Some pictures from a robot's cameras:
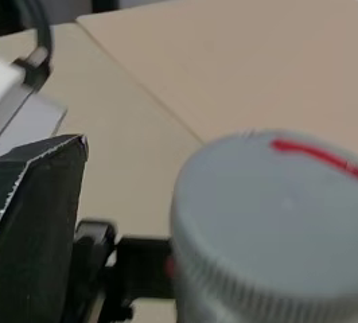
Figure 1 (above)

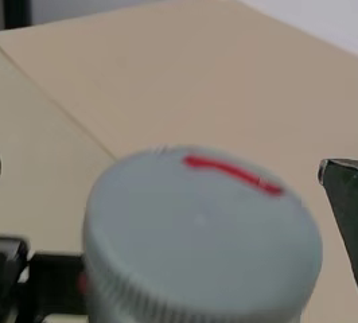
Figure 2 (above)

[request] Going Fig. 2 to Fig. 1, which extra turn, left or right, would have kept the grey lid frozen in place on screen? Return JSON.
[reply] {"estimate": "right"}
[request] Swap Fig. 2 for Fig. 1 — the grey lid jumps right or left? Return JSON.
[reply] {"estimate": "right"}
